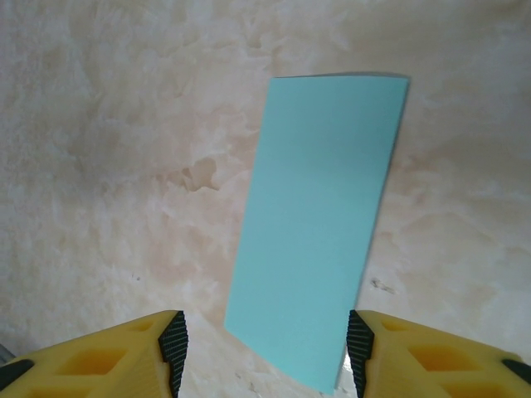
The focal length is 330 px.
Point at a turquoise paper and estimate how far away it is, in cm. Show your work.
Pixel: (330, 126)
Edge pixels: (273, 364), (341, 75)
Span in the image = sqrt((341 - 273)^2 + (364 - 75)^2) = 297 px
Actual span: about 19.8 cm
Depth = focal length * actual span / span in the image = 330 * 19.8 / 297 = 22.0 cm
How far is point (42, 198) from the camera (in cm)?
44.7
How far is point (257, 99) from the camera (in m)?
0.238
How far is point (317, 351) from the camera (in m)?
0.208
